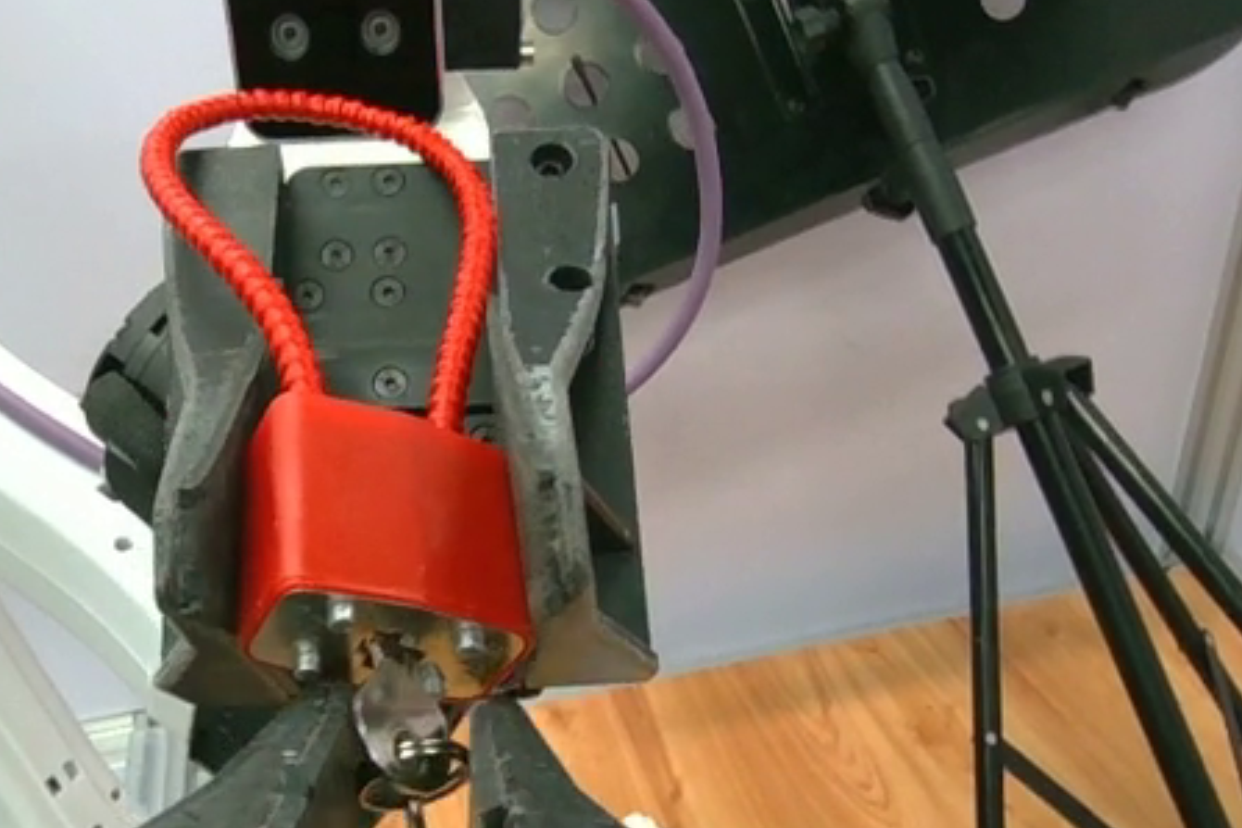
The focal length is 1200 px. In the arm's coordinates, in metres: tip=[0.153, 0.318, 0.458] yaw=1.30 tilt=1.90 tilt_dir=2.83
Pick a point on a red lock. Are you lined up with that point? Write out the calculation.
Red lock: at (384, 515)
Where the gripper would land if it went straight down: (409, 709)
Gap right in the image ~ 0.000 m
Gap up in the image ~ 0.003 m
Image right, in the arm's axes = (cos(yaw), sin(yaw)) = (cos(1.30), sin(1.30)) = (0.267, 0.964)
Image up, in the arm's axes = (-sin(yaw), cos(yaw)) = (-0.964, 0.267)
Move = gap right * image right + gap up * image up = 0.000 * (0.267, 0.964) + 0.003 * (-0.964, 0.267) = (-0.003, 0.001) m
Goal = tip + move = (0.153, 0.318) + (-0.003, 0.001) = (0.150, 0.319) m
Length of the move = sqrt((-0.003)**2 + 0.001**2) = 0.003 m
Lined up (within 0.02 m)? 0.003 < 0.02, so yes
